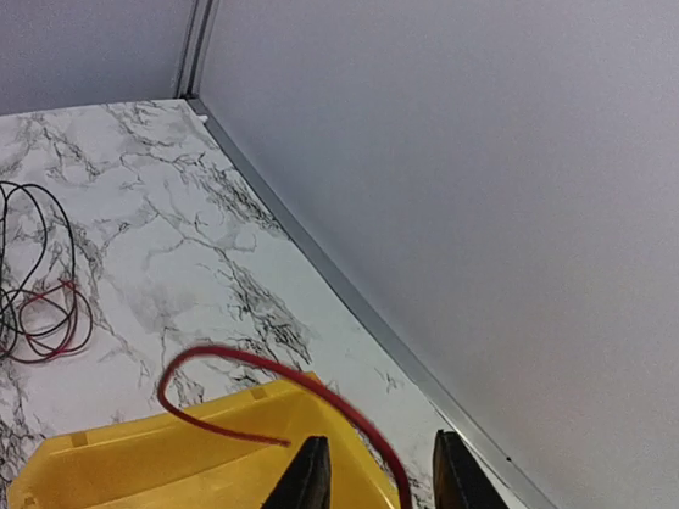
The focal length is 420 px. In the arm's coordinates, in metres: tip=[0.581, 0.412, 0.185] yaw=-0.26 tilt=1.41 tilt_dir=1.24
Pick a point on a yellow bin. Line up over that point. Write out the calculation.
Yellow bin: at (151, 475)
Spot straight below the gripper: below the image
Gap right in the image: about -0.069 m
Gap up in the image: about 0.022 m
Image right, in the arm's axes = (cos(yaw), sin(yaw)) = (cos(-0.26), sin(-0.26)) = (0.966, -0.257)
Image up, in the arm's axes = (-sin(yaw), cos(yaw)) = (0.257, 0.966)
Move = gap right * image right + gap up * image up = -0.069 * (0.966, -0.257) + 0.022 * (0.257, 0.966) = (-0.061, 0.039) m
New position = tip + move = (0.581, 0.412) + (-0.061, 0.039) = (0.520, 0.451) m
Length of the move = sqrt((-0.061)^2 + 0.039^2) = 0.072 m
Lined up to begin with (within 0.02 m)? 0.072 >= 0.02, so no
